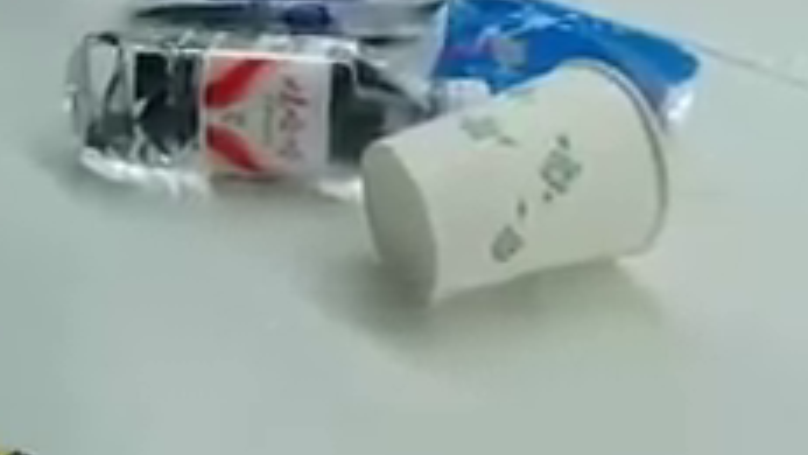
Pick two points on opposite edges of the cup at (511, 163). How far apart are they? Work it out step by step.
Physical size ≈ 5.7 cm
Opposite edges: (492, 97), (542, 272)
Size in pixels = sqrt((542 - 492)^2 + (272 - 97)^2) = 182 px
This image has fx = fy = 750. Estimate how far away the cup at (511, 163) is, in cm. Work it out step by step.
Depth = focal length * physical size / size in pixels = 750 * 5.7 / 182 = 23.5 cm
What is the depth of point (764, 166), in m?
0.369
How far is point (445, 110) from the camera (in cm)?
30.0
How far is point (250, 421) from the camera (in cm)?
18.4
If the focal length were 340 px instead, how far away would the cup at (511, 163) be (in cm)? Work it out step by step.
Depth = focal length * physical size / size in pixels = 340 * 5.7 / 182 = 10.6 cm
